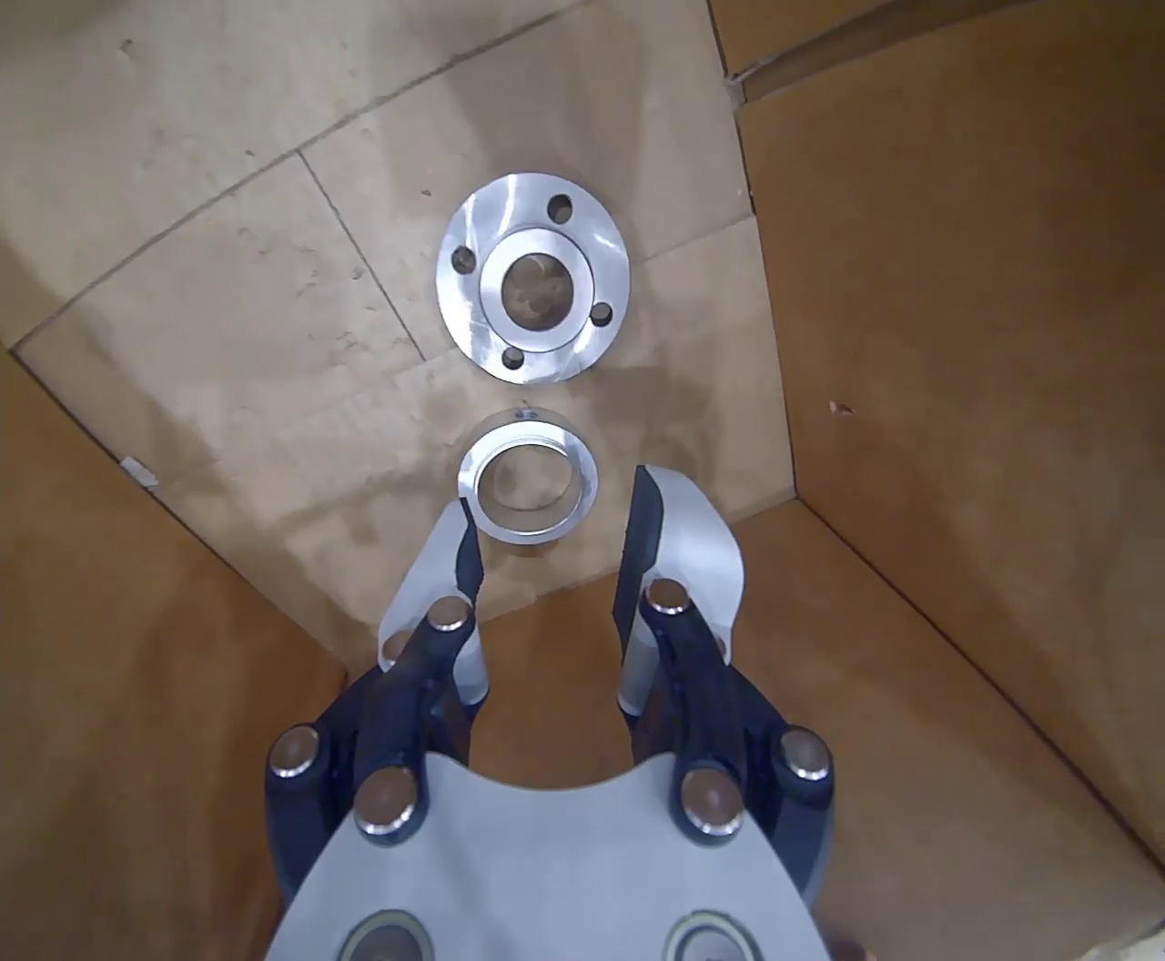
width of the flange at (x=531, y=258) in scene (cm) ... 5
